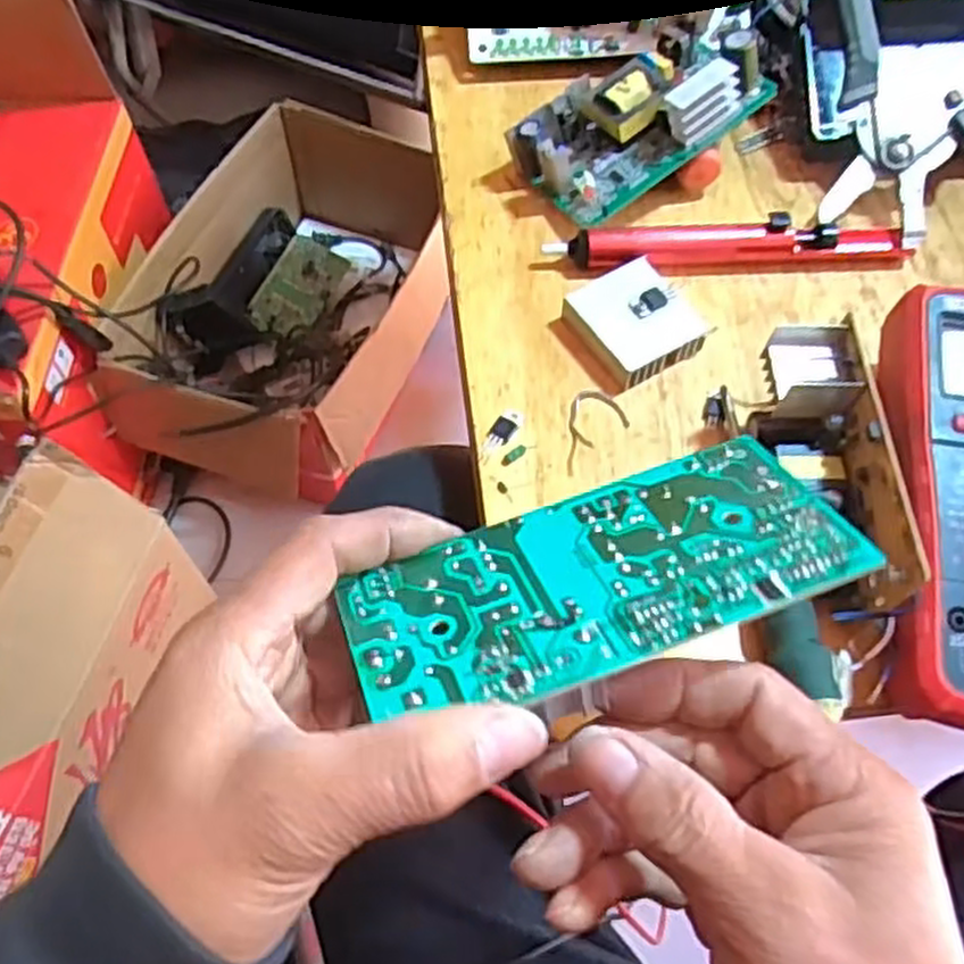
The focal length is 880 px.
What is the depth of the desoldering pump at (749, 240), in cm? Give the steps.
Opposite edges: (543, 245), (902, 236)
Real size ~ 18.1 cm
Size in pixels = sqrt((902 - 543)**2 + (245 - 236)**2) = 359 px
Depth = focal length * real size / size in pixels = 880 * 18.1 / 359 = 44.4 cm
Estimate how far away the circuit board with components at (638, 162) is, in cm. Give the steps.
Opposite edges: (530, 187), (753, 32)
Real size ~ 14.1 cm
Size in pixels = sqrt((753 - 530)**2 + (187 - 32)**2) = 272 px
Depth = focal length * real size / size in pixels = 880 * 14.1 / 272 = 45.6 cm
